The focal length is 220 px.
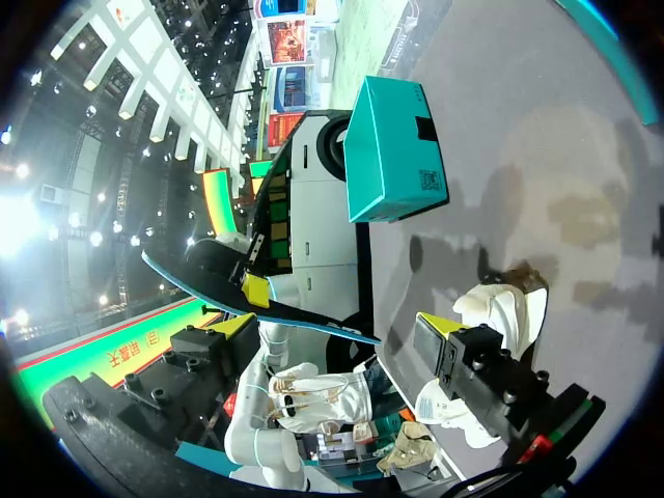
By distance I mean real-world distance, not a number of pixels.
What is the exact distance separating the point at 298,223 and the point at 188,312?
17.895 feet

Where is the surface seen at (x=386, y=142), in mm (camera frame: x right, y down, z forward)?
(93, -182, 380)

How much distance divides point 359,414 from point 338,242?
1.970 metres

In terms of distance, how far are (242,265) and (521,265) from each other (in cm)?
37.8

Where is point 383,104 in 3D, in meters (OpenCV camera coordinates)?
(0.096, -0.279, 0.387)

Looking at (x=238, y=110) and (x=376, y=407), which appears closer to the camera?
(x=376, y=407)

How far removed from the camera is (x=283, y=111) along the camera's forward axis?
5.929 metres

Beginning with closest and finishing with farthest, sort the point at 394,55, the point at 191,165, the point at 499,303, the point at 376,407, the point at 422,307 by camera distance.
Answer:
the point at 499,303 < the point at 422,307 < the point at 376,407 < the point at 394,55 < the point at 191,165

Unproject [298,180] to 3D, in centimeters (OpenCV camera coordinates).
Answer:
(-48.2, -74.1, 265.3)

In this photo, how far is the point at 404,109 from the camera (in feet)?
1.288

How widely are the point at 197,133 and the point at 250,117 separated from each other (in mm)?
1940

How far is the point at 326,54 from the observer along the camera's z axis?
4.265m

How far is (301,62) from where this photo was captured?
521.5 centimetres

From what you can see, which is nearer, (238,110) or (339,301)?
(339,301)

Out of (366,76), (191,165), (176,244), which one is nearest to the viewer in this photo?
(366,76)

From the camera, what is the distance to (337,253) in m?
2.680

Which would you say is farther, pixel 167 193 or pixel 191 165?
pixel 191 165

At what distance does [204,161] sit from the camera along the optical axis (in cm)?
584.5

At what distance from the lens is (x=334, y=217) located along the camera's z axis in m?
2.698

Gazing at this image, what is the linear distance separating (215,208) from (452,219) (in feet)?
22.402

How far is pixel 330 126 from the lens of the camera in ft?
8.989

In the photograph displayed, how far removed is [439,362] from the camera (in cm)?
7.7

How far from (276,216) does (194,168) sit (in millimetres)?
5209
